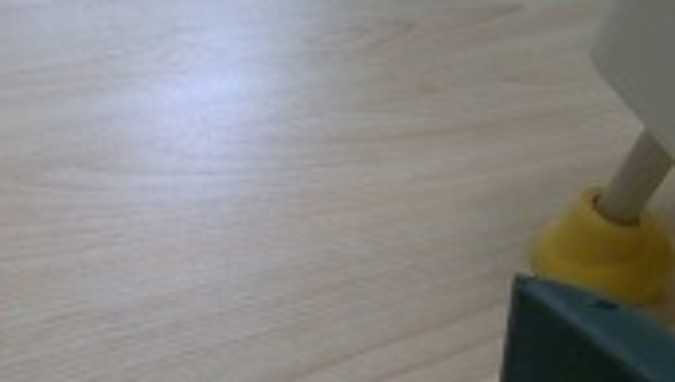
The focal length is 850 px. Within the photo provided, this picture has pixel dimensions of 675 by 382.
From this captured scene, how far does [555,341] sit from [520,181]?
252mm

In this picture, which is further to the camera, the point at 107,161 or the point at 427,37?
the point at 427,37

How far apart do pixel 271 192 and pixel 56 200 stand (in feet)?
0.244

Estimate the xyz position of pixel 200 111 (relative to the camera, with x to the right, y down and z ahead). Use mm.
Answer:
(-52, -30, 320)

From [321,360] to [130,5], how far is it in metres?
0.193

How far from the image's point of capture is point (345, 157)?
1.063 ft

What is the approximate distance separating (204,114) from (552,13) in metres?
0.217

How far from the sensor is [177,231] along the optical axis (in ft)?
0.883

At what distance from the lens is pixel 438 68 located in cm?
39.1

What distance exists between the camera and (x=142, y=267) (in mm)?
253

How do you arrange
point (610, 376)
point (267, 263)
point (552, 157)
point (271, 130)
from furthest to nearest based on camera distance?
point (552, 157), point (271, 130), point (267, 263), point (610, 376)

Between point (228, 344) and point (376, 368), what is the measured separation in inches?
1.74

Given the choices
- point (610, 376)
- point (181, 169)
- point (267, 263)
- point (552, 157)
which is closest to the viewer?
point (610, 376)

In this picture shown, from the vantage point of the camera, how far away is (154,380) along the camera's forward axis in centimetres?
22.3

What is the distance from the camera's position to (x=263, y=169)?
12.02 inches

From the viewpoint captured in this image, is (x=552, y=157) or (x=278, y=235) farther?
(x=552, y=157)

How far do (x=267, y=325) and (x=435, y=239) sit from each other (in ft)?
0.255

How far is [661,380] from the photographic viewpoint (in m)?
0.082

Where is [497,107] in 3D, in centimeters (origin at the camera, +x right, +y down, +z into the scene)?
(6.4, -3.4, 38.0)

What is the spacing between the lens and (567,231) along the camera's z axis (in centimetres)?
29.6

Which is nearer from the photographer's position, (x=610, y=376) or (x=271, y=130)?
(x=610, y=376)

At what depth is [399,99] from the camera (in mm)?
363

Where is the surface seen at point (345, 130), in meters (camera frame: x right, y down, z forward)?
(0.002, -0.023, 0.337)
